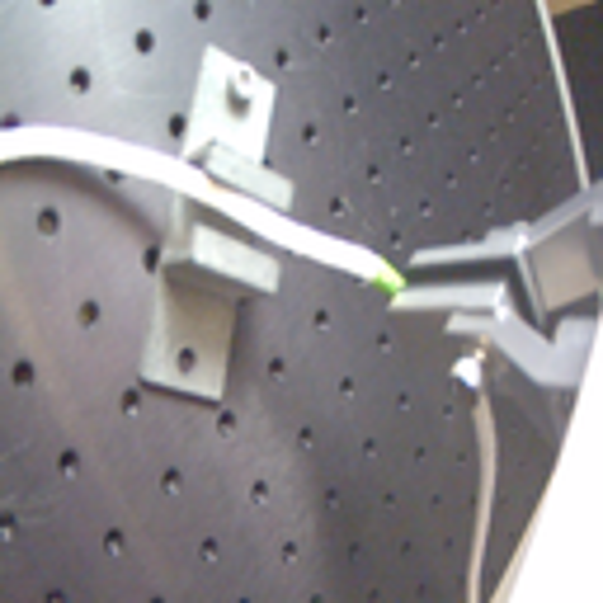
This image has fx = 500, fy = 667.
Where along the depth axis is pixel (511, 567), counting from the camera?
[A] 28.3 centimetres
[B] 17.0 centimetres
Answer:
[A]
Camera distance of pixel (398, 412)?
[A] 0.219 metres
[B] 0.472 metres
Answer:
[A]
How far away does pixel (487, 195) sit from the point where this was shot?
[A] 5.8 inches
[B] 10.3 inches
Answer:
[B]
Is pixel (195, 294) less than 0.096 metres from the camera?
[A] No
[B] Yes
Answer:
[A]
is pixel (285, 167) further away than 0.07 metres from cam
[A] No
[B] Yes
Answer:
[B]
